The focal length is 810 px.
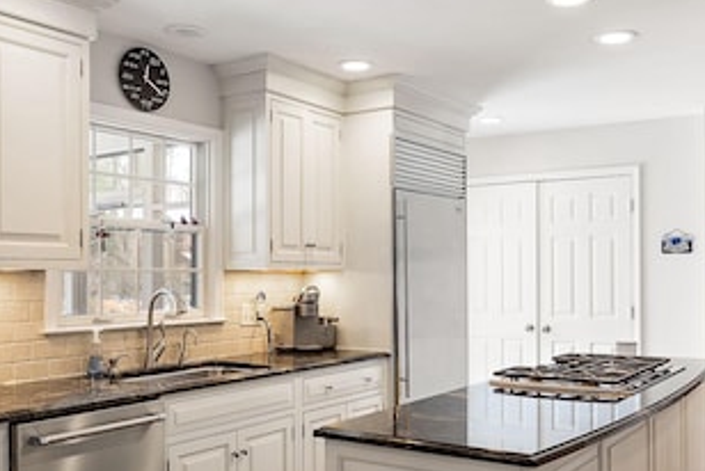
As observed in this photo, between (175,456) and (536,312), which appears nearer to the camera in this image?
(175,456)

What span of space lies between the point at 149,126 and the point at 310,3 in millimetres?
1112

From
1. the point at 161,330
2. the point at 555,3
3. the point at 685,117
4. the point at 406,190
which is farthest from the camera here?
the point at 685,117

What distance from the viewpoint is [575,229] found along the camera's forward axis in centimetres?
597

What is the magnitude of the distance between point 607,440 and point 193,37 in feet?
8.36

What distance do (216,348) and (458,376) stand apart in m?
1.65

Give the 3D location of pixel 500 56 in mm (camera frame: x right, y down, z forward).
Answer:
(743, -898, 4074)

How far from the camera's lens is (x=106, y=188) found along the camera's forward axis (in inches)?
151

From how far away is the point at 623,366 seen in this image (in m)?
3.45

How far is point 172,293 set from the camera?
4031mm

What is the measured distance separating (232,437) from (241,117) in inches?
66.8

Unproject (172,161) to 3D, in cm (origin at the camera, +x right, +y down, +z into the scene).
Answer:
(-92, -38, 420)

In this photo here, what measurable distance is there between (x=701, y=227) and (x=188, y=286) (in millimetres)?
3480

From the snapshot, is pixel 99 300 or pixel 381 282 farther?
pixel 381 282

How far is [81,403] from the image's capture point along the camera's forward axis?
2.80 meters

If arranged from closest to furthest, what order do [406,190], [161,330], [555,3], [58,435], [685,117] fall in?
[58,435] < [555,3] < [161,330] < [406,190] < [685,117]

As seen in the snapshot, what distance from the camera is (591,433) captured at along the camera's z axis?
2189 millimetres

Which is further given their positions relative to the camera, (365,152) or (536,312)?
(536,312)

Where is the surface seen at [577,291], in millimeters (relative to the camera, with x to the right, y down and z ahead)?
(1673, 420, 5944)

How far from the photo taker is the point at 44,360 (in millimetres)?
3427

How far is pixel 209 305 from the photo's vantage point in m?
4.23

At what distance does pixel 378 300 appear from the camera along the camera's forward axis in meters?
4.54

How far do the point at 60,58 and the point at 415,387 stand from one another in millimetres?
2608
